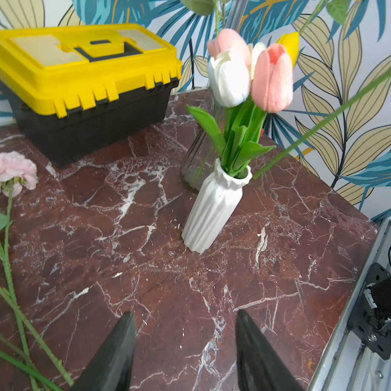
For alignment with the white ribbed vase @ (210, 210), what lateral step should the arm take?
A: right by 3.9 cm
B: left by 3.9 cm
A
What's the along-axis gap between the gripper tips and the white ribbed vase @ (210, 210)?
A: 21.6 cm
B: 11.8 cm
A
